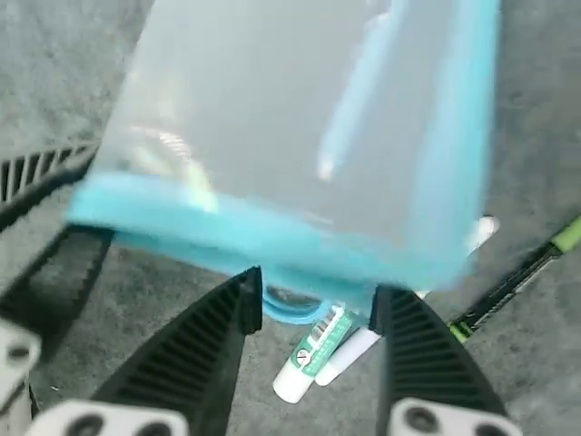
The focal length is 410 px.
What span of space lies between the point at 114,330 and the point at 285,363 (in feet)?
0.357

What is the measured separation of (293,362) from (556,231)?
175 mm

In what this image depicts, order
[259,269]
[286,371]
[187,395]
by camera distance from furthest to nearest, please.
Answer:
[286,371] > [259,269] > [187,395]

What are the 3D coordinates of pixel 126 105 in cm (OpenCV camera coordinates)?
(-9.5, -6.2, 22.6)

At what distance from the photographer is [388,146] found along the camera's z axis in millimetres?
211

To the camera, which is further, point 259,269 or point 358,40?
point 358,40

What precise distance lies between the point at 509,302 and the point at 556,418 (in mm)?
91

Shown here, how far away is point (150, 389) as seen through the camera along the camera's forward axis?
0.268 feet

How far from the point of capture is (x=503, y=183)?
0.781ft

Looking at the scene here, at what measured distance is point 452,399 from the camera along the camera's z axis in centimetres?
8.1

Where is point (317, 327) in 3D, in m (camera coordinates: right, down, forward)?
(0.011, 0.065, 0.244)

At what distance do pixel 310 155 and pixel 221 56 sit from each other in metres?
0.072

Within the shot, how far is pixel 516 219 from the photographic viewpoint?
0.242 meters

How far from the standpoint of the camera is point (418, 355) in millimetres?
94

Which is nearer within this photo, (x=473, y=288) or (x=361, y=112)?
(x=361, y=112)

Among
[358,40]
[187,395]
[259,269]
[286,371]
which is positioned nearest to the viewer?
[187,395]

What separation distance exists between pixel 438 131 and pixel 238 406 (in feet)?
0.685

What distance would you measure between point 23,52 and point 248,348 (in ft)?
0.696

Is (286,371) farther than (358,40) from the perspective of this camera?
Yes

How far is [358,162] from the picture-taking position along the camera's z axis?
0.711 feet

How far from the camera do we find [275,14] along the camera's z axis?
0.218 metres

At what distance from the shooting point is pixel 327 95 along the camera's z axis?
0.722 ft

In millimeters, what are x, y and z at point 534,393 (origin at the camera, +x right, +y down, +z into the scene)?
(152, 114, 265)
